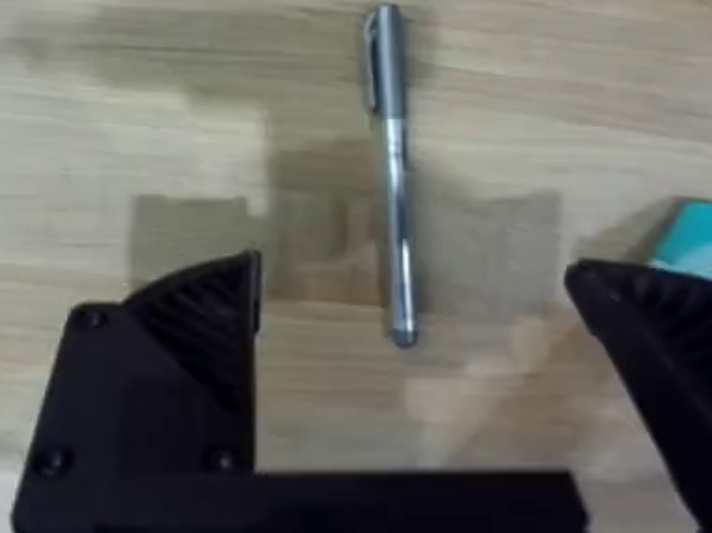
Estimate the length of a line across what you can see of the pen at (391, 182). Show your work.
True size ~ 14.4 cm
Opposite edges: (383, 4), (399, 345)
Size in the image = sqrt((399 - 383)**2 + (345 - 4)**2) = 341 px
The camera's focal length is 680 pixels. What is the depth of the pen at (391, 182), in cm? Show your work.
Distance = focal length * true size / size in the image = 680 * 14.4 / 341 = 28.7 cm
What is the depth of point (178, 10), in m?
0.280
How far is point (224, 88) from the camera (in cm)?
28.5
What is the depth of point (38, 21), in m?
0.276
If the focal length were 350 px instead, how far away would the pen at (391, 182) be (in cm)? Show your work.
Distance = focal length * true size / size in the image = 350 * 14.4 / 341 = 14.8 cm
